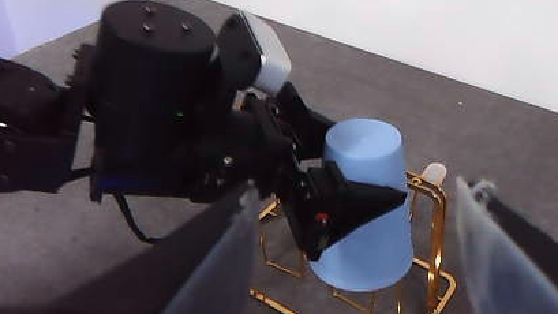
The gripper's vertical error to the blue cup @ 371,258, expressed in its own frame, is 20cm down.
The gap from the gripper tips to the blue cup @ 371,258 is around 32cm.
